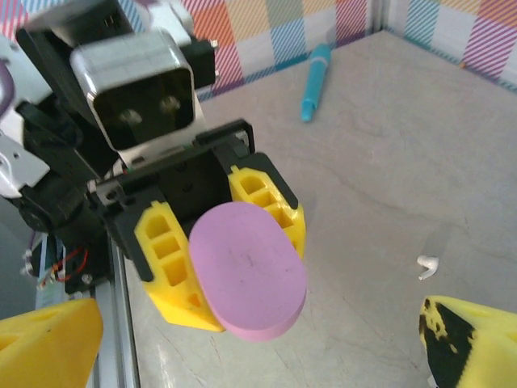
**Question:** What width must the gripper clear to close on the case in cm?
**Answer:** 4.0cm

**Question:** The white stemmed earbud is how far from the camera in cm?
**Answer:** 37.3cm

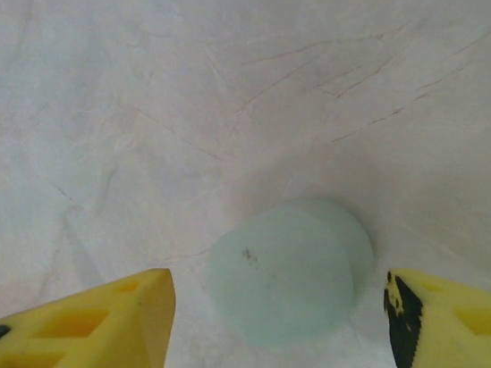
**Question:** What width must the gripper clear to close on the mint green charging case in cm?
**Answer:** 3.9cm

**Question:** The mint green charging case is how far from the camera in cm?
**Answer:** 10.3cm

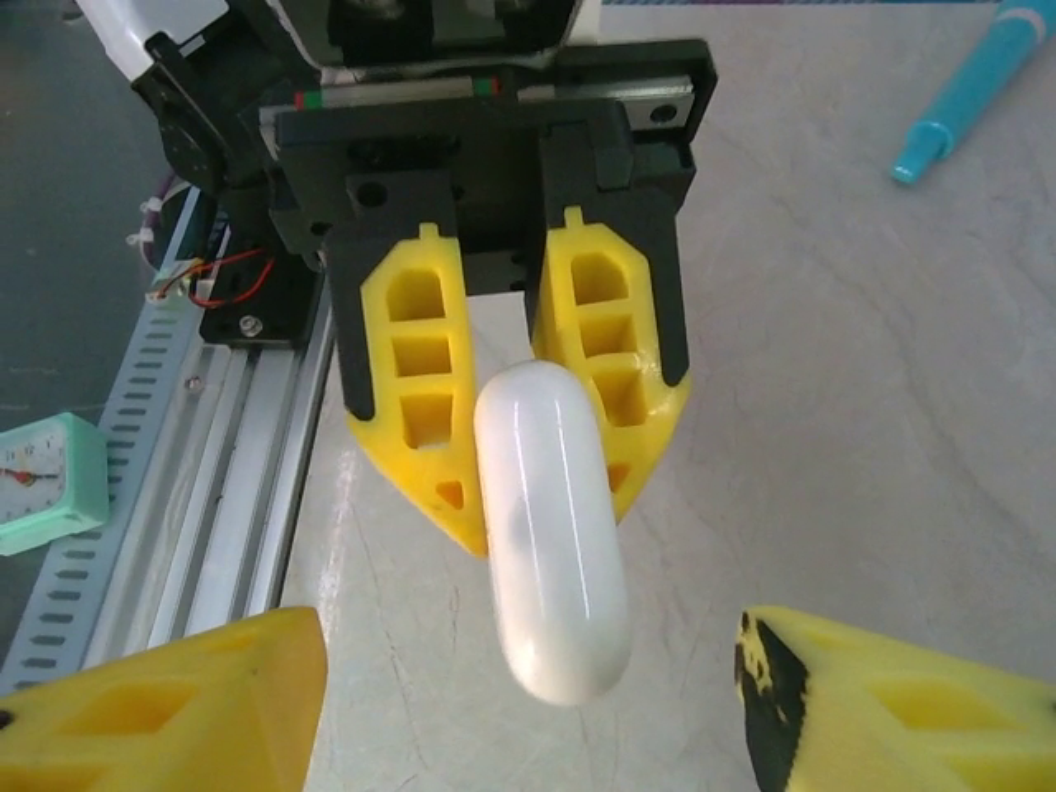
**Question:** What width must the gripper clear to close on the white pill-shaped charging case in cm?
**Answer:** 2.1cm

**Question:** The white pill-shaped charging case is how far from the camera in cm?
**Answer:** 10.3cm

